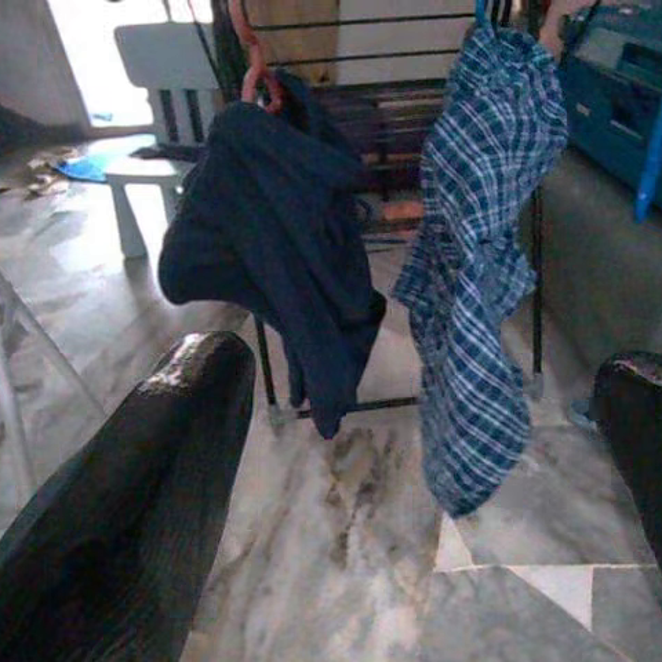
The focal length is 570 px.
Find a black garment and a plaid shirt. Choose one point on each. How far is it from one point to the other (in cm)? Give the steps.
Black garment: pixel (262, 237), depth: about 45.7 cm
Plaid shirt: pixel (495, 141), depth: about 45.2 cm
Difference across the image: about 20.3 cm
Depth difference = 45.7 - 45.2 = 0.5 cm
Straight-line distance = sqrt(difference across the image^2 + depth difference^2) = sqrt(20.3^2 + 0.5^2) = 20.3 cm
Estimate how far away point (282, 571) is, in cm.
89.3
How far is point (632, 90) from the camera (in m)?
0.927
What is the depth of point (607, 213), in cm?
99.7
